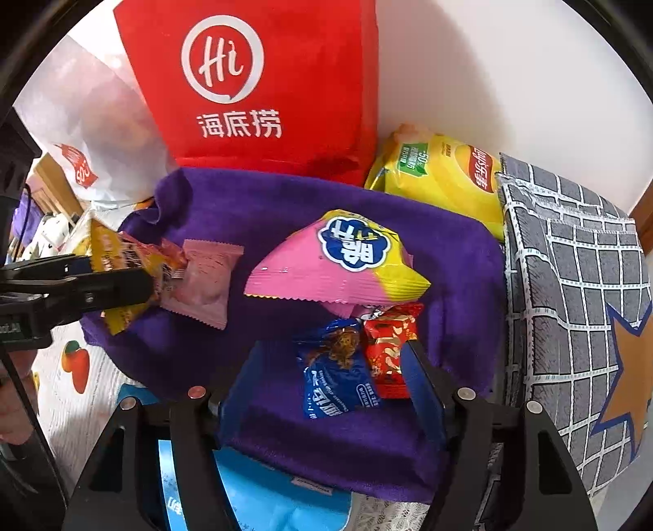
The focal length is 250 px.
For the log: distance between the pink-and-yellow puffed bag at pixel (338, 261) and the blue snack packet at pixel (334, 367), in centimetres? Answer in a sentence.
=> The distance separating the pink-and-yellow puffed bag at pixel (338, 261) and the blue snack packet at pixel (334, 367) is roughly 6.4cm.
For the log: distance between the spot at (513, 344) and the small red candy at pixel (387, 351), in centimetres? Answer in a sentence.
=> The distance separating the spot at (513, 344) and the small red candy at pixel (387, 351) is roughly 10.8cm.
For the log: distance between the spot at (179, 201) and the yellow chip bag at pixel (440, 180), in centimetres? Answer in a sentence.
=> The distance separating the spot at (179, 201) and the yellow chip bag at pixel (440, 180) is roughly 27.4cm.
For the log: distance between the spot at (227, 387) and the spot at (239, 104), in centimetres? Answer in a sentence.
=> The distance separating the spot at (227, 387) and the spot at (239, 104) is roughly 20.3cm.
